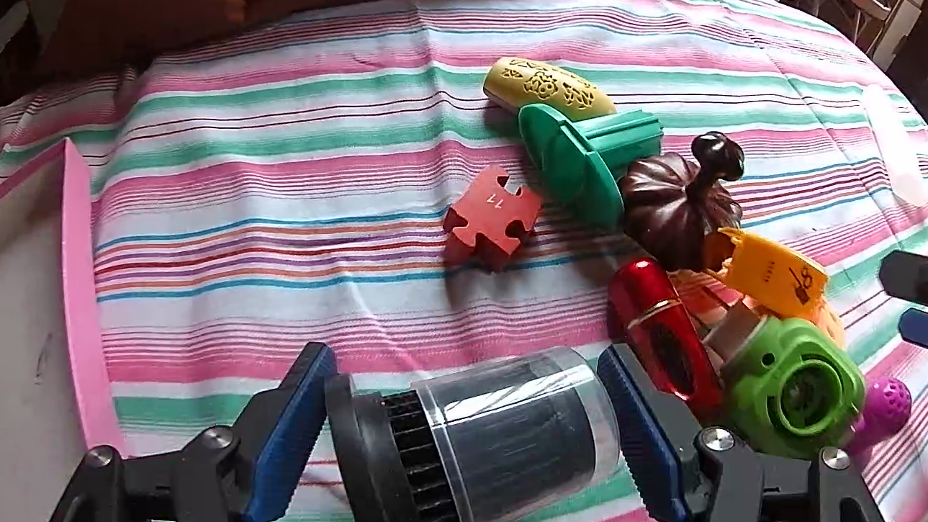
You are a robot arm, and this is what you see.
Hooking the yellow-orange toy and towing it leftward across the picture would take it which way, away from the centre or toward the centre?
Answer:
Toward the centre.
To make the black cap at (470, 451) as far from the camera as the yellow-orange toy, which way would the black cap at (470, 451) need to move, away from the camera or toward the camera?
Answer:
Away from the camera.
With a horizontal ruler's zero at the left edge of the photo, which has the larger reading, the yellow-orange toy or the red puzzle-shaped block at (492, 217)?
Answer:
The yellow-orange toy.
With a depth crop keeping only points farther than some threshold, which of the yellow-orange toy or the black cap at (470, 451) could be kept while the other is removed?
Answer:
The yellow-orange toy.
